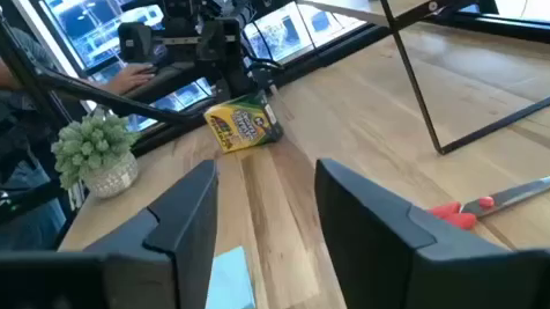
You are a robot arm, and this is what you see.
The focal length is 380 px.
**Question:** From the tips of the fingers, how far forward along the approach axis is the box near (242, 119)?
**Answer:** I'd say 0.423 m.

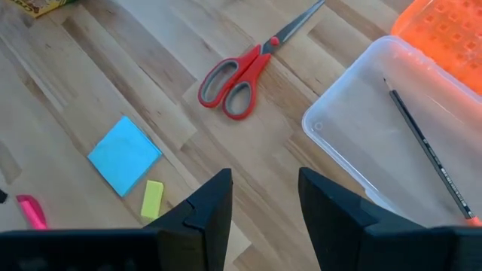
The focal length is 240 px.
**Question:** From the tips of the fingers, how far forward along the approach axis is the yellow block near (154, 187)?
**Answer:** I'd say 0.167 m.

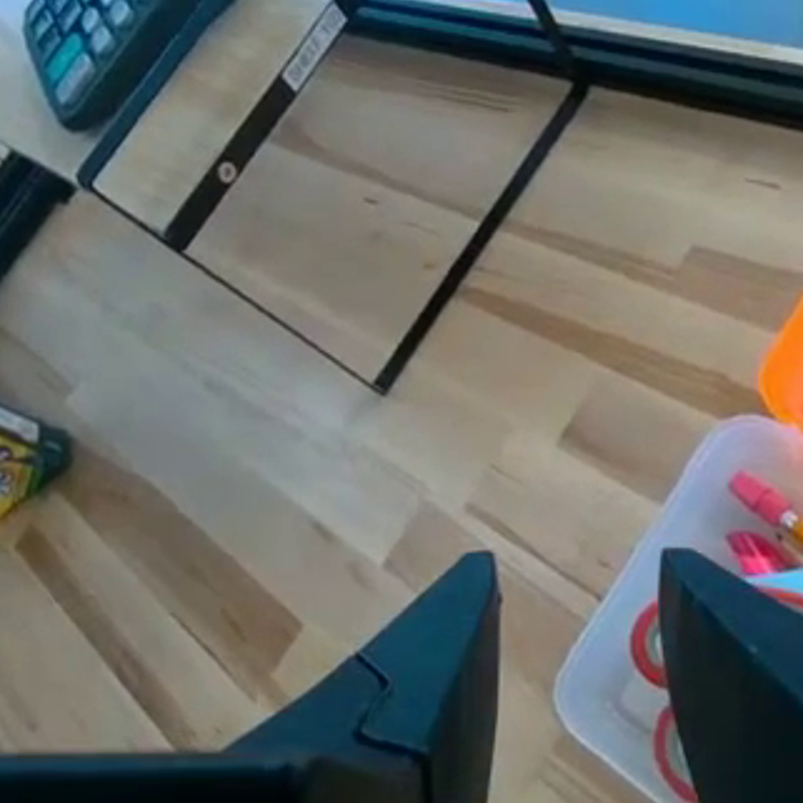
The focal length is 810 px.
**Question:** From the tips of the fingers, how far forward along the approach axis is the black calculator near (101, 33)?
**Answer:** I'd say 0.288 m.

